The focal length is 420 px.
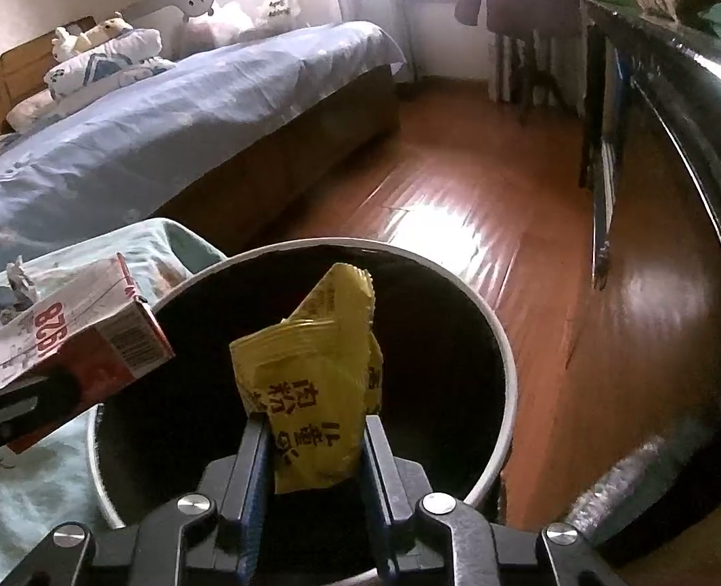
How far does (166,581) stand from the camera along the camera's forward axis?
1.98 inches

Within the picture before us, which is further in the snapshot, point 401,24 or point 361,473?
point 401,24

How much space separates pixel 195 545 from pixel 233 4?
2.521m

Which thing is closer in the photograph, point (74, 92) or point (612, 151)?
point (612, 151)

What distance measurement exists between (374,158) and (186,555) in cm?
164.0

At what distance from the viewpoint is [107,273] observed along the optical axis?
0.475ft

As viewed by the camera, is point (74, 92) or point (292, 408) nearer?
point (292, 408)

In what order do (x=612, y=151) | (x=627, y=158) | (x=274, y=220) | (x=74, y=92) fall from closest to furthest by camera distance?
(x=627, y=158)
(x=612, y=151)
(x=274, y=220)
(x=74, y=92)

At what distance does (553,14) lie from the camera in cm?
139.6

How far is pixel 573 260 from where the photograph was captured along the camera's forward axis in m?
0.996

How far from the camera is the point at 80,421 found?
20.4cm

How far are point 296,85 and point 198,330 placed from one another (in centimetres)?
105.2

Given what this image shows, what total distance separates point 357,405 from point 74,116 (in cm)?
171.0

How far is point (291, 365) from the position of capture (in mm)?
114

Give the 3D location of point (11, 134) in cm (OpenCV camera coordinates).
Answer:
(-183.2, -91.1, 154.4)

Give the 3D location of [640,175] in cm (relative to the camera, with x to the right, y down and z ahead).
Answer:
(22.3, -9.4, 26.5)

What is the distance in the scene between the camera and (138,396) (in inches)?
7.95

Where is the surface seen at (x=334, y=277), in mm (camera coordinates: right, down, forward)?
(-8, -5, 128)

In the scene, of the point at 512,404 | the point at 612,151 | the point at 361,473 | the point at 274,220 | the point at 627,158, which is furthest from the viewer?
the point at 274,220

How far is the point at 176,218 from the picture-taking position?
2.818 feet

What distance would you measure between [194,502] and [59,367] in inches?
3.55

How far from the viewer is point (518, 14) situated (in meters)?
1.473

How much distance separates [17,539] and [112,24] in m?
2.099
